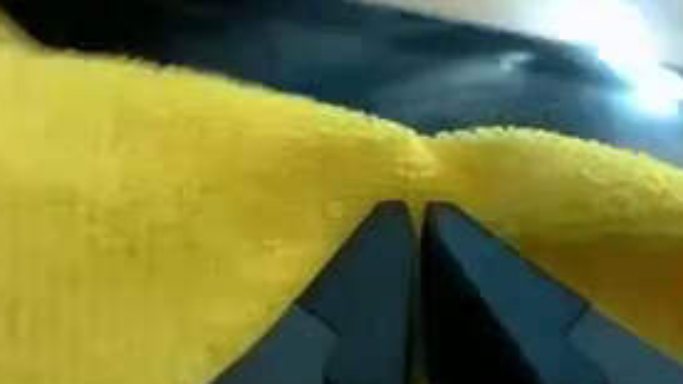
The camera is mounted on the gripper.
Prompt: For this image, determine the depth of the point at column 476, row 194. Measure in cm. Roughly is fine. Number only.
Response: 11

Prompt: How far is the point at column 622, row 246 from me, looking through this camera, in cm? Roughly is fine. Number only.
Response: 11

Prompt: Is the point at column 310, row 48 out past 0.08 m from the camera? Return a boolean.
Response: True

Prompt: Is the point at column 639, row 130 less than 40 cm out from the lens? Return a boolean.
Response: True

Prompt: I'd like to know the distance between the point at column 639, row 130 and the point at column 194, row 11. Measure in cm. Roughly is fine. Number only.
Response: 10

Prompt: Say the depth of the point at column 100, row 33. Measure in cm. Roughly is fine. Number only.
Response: 16

